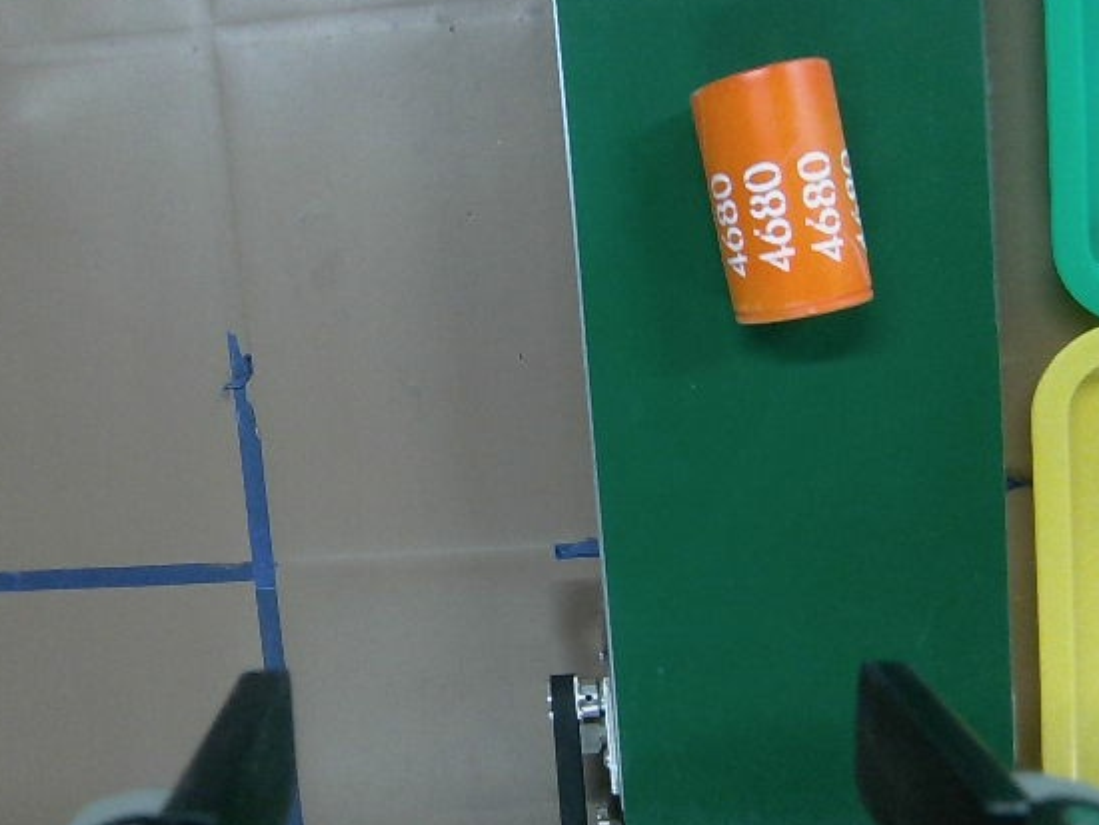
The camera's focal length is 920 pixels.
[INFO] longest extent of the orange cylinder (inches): 3.3
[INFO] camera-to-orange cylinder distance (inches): 11.9
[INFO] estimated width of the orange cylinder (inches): 1.8
